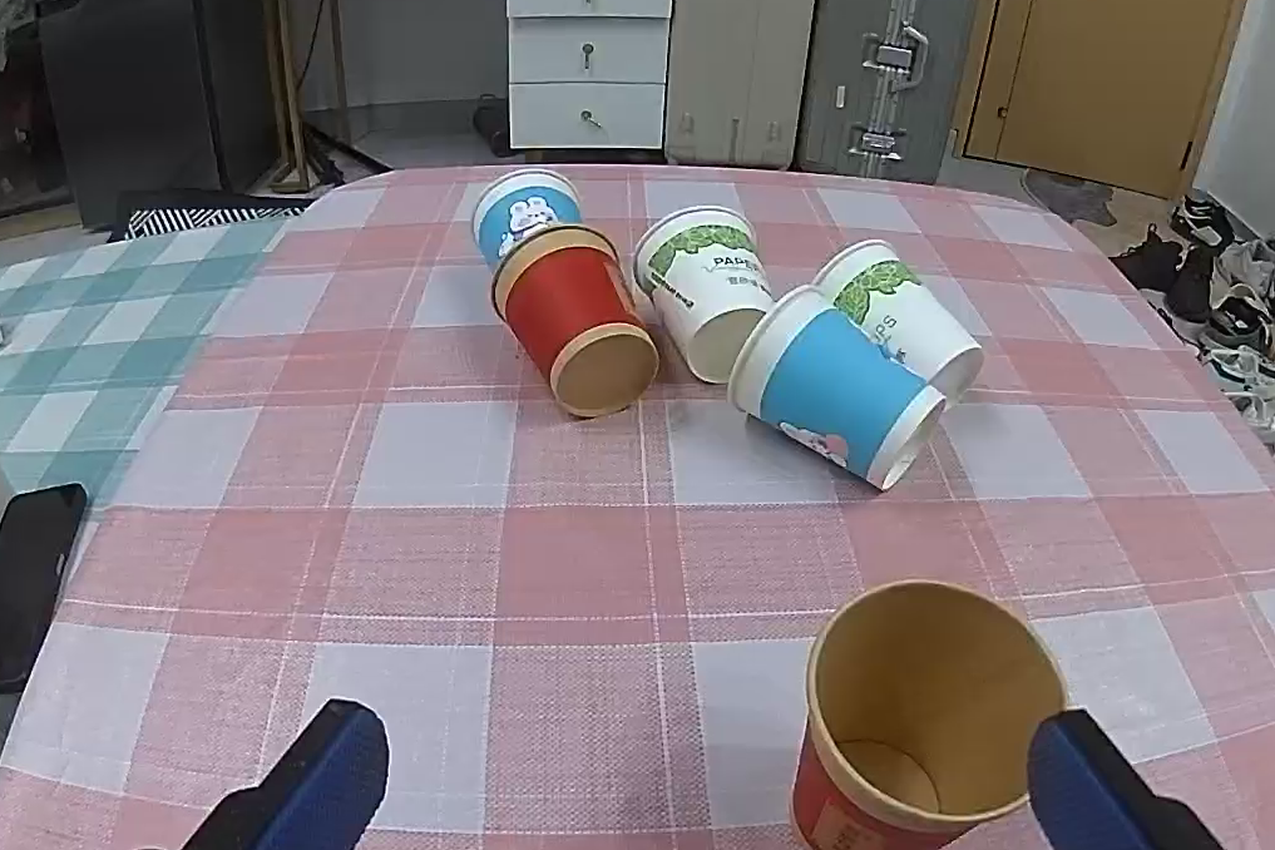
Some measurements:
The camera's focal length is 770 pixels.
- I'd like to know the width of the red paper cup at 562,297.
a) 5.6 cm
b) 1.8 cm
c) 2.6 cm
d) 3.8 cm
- a
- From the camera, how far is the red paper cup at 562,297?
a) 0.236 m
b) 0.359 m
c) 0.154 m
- b
